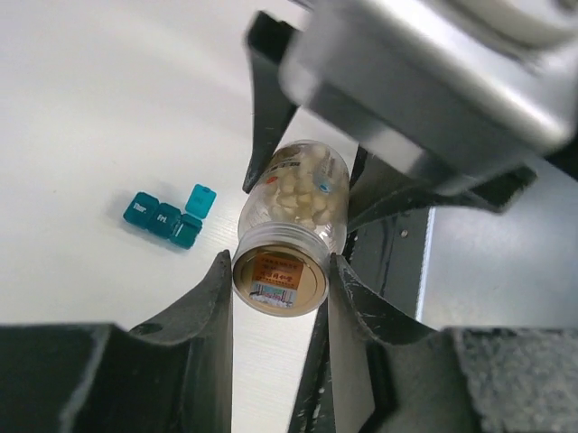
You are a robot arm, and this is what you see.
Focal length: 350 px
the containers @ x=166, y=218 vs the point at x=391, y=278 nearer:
the containers @ x=166, y=218
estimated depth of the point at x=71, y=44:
47.6 cm
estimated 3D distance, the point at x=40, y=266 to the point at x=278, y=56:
40.7 cm
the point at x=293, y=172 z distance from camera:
17.0 cm
